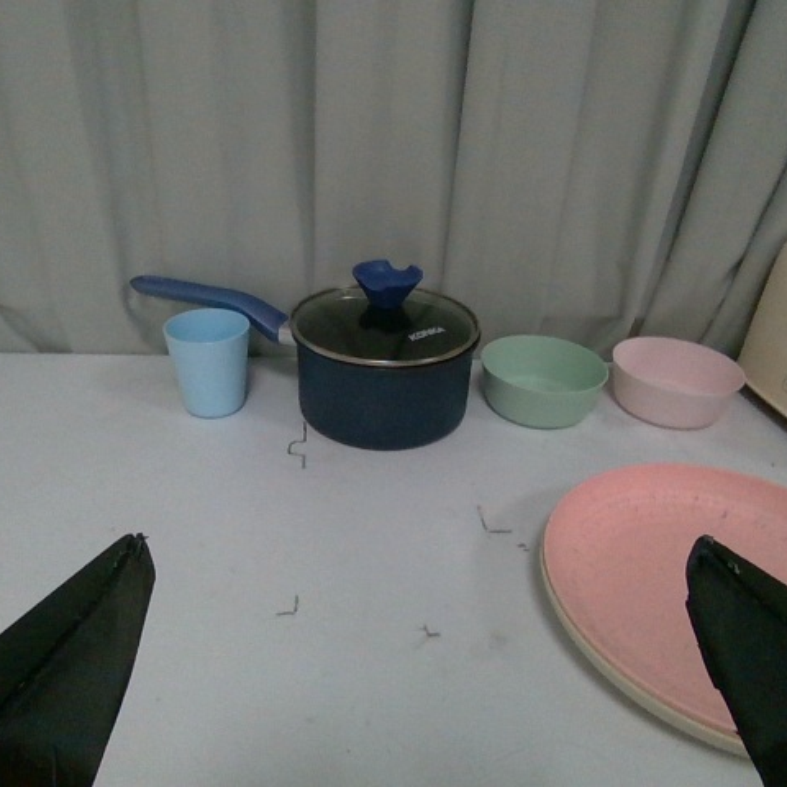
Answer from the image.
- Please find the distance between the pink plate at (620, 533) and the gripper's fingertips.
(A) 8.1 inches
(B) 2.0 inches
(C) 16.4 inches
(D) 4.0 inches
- C
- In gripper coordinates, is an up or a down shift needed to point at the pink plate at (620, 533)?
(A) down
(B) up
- A
